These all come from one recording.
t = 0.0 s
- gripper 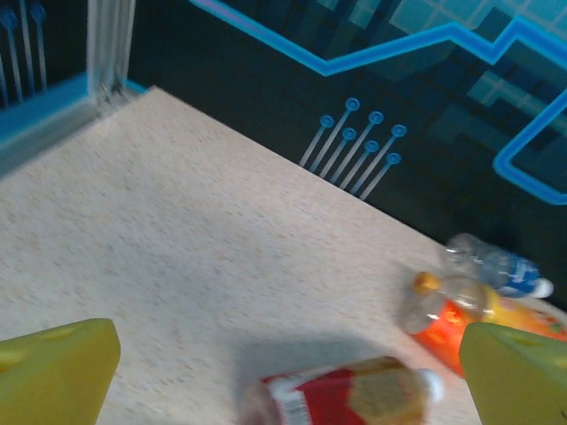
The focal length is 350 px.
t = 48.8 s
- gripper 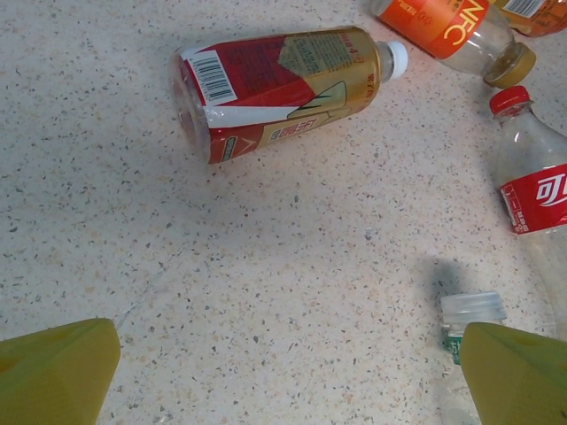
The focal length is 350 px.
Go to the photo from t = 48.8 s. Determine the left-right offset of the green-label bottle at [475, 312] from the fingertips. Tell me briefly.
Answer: 12.7 centimetres right, more or less.
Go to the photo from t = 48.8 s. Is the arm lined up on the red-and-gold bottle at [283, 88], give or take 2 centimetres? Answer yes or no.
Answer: no
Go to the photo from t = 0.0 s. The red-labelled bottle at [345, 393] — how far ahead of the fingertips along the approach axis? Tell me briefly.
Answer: Roughly 9.7 centimetres.
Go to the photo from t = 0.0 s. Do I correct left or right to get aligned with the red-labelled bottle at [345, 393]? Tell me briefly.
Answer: Should be right.
